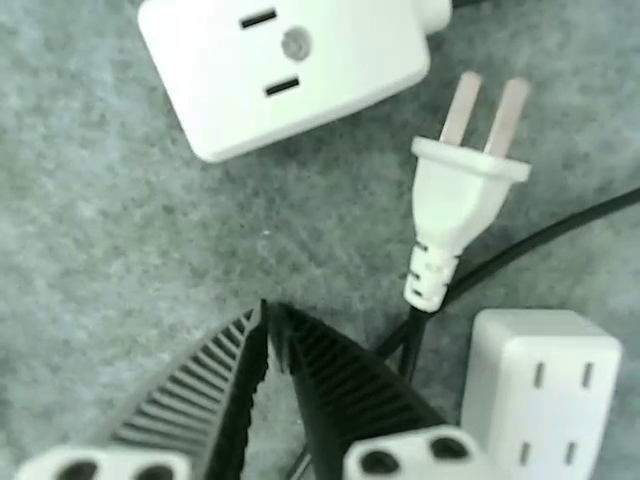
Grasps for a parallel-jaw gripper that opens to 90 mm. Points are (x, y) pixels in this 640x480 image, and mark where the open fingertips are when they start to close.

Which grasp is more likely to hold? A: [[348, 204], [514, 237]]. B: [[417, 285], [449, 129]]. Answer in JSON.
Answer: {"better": "A", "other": "too_narrow"}

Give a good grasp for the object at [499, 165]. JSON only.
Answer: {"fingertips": [[353, 210], [497, 253]]}

